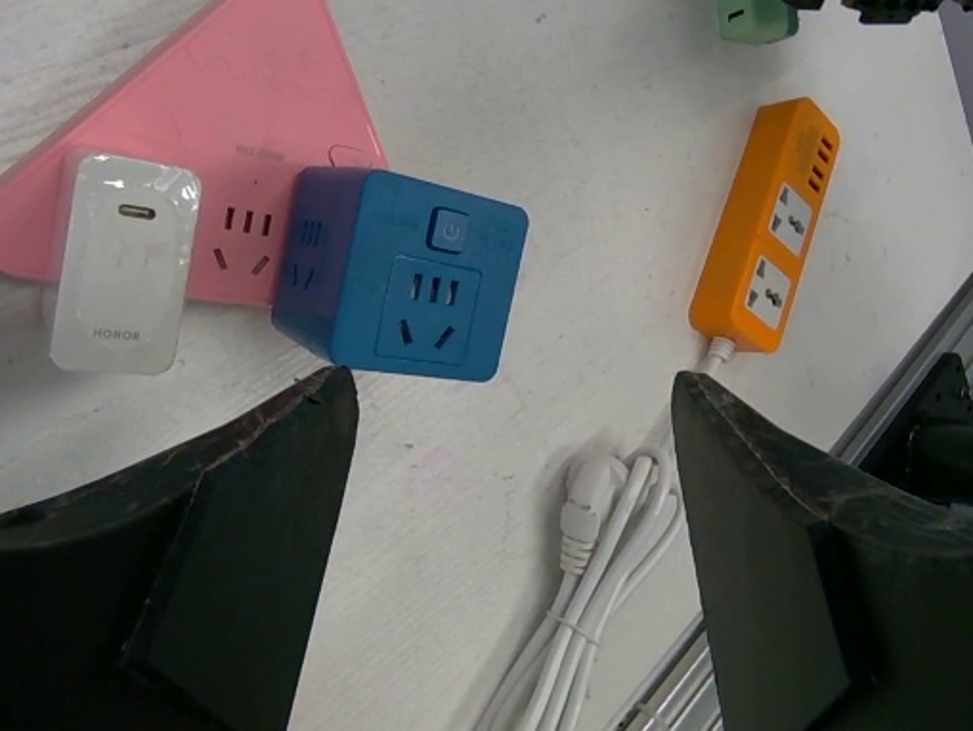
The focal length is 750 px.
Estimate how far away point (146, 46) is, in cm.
26.8
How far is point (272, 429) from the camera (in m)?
0.11
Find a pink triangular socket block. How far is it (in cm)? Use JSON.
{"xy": [257, 87], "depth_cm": 24.9}
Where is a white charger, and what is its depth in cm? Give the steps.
Location: (123, 259)
Edges: (109, 372), (141, 158)
Span in the image = √((141 − 109)² + (372 − 158)²) = 216 px
Real span ≈ 5.5 cm
Depth = focal length × real span / span in the image = 750 × 5.5 / 216 = 19.1 cm
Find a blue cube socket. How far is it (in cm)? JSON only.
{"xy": [410, 282], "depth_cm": 22.5}
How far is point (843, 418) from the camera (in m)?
0.54
